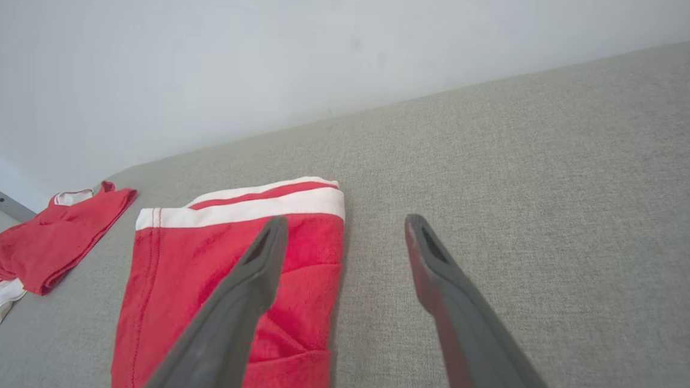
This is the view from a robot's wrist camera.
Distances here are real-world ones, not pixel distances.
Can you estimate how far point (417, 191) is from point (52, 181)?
Approximately 1128 millimeters.
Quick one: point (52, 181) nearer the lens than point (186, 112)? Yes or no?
no
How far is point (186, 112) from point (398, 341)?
roughly 621 millimeters
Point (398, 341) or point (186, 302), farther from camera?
Point (186, 302) is further.
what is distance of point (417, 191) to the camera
Roughly 237 millimeters from the viewpoint.
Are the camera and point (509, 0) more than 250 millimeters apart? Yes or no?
yes
